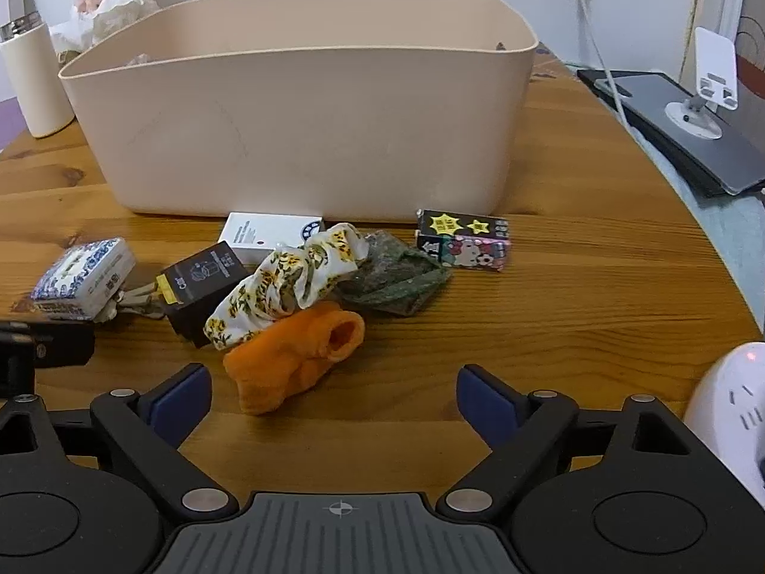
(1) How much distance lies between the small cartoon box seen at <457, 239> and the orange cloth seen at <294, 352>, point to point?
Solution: 11.0 cm
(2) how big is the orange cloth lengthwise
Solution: 6.0 cm
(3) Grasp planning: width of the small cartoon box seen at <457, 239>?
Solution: 3.0 cm
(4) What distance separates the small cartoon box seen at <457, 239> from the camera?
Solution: 23.5 cm
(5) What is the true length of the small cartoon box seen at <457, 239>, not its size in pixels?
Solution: 5.2 cm
